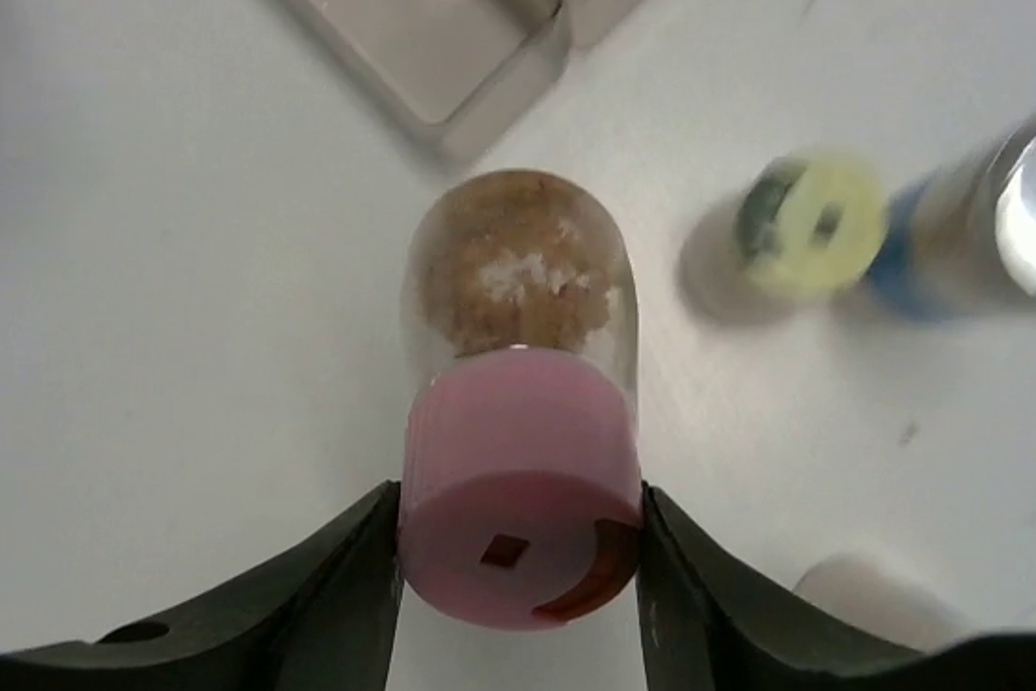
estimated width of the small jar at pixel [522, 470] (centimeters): 4
